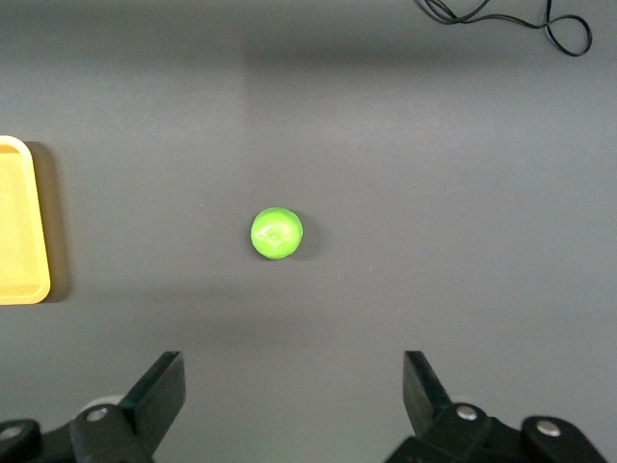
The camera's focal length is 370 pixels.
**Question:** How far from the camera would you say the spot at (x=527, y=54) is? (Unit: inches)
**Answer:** 22.0

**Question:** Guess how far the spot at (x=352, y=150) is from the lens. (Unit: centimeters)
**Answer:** 58.4

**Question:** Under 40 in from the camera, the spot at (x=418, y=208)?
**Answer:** Yep.

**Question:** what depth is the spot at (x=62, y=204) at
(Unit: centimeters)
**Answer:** 60.4

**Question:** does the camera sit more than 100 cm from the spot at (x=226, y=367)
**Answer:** Nope.

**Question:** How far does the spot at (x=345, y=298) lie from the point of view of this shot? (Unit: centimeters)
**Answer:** 62.2

